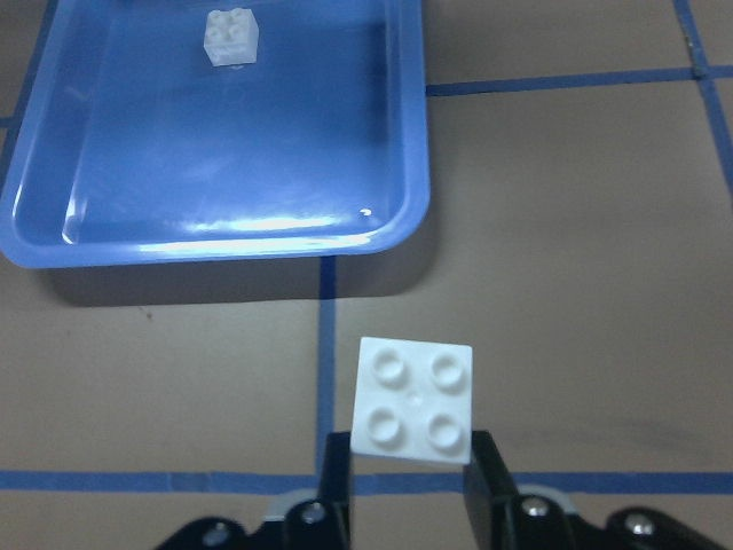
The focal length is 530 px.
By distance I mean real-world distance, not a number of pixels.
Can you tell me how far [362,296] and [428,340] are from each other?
0.05m

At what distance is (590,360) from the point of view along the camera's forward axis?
279 millimetres

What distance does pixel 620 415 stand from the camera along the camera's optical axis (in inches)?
10.54

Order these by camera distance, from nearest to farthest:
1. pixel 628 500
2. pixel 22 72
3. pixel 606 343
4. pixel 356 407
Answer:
pixel 356 407
pixel 628 500
pixel 606 343
pixel 22 72

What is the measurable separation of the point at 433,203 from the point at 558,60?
13.4 cm

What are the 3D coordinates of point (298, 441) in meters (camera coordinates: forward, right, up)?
(0.282, -0.040, -0.091)

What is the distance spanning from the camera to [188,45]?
398 mm

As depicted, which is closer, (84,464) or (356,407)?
(356,407)

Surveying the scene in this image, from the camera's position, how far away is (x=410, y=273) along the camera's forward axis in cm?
30.9

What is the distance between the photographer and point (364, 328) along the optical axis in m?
0.30

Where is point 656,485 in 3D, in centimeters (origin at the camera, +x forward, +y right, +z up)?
(25.4, 13.6, -10.3)

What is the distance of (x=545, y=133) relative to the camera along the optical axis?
0.33 m

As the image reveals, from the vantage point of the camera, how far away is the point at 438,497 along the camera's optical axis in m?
0.26

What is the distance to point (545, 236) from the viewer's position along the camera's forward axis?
12.11 inches

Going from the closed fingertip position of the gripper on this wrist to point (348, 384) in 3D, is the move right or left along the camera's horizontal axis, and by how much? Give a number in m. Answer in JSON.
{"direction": "left", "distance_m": 0.024}

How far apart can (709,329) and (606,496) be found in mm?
104

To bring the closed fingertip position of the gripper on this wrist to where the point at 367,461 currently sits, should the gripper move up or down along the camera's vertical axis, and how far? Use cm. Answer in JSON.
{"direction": "down", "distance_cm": 3.8}

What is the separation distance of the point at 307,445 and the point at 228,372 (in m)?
0.06

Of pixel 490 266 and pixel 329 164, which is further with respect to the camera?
pixel 329 164

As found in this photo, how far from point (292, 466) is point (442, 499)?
79 mm

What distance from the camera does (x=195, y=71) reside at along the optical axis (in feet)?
1.27

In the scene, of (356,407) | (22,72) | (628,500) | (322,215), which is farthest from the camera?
(22,72)

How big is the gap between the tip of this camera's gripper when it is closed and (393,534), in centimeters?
12.2

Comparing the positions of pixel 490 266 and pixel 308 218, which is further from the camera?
pixel 308 218

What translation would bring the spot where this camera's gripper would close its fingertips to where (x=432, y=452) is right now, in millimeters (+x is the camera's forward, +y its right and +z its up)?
(-23, 4, 14)

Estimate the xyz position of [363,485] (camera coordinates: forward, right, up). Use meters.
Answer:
(0.270, -0.005, -0.109)

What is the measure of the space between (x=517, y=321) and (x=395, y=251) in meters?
0.08
